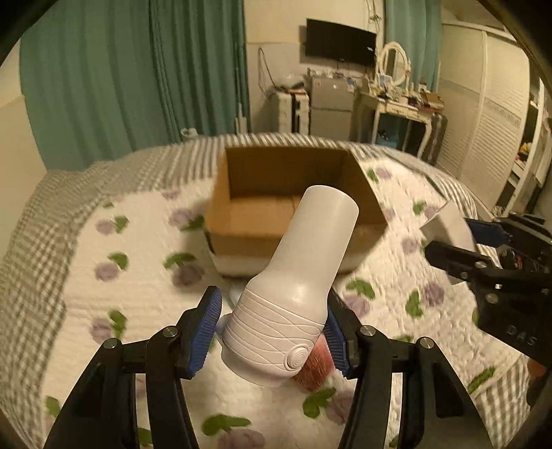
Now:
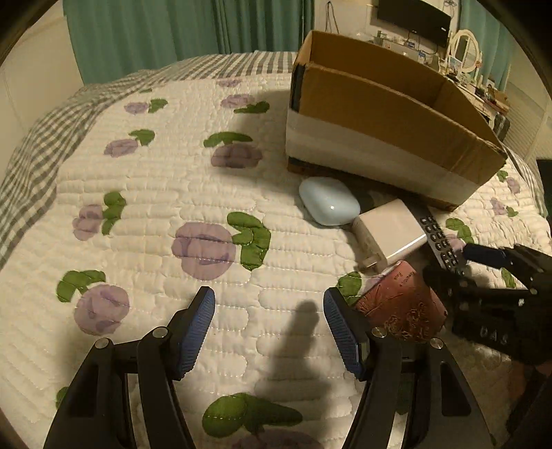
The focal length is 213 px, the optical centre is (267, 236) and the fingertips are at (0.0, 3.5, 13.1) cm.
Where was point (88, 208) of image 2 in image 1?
[97, 321]
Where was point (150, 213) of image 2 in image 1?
[144, 325]
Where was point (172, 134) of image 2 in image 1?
[139, 256]
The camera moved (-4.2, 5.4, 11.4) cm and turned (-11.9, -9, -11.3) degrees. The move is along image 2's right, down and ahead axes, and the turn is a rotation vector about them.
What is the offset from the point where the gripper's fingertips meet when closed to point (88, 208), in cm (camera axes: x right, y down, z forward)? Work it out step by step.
Same point in image 1: (97, 321)
Lens distortion: too large to triangulate
Depth by eye ≈ 15.5 cm
Right of the camera ≈ -18.0 cm
Down from the camera ≈ -2.9 cm
From the fingertips = (right, down, depth) - fingertips = (-18.0, -2.9, 15.5) - (0.0, 3.5, 13.1) = (-18.0, -6.4, 2.4) cm
Between the fingers? no
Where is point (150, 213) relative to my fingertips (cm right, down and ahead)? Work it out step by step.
Same point in image 1: (144, 325)
Lens distortion: too large to triangulate
Depth by eye ≈ 15.7 cm
Right of the camera ≈ -9.8 cm
Down from the camera ≈ -1.9 cm
From the fingertips = (right, down, depth) - fingertips = (-9.8, -1.9, 15.7) - (0.0, 3.5, 13.1) = (-9.8, -5.4, 2.6) cm
Between the fingers? no
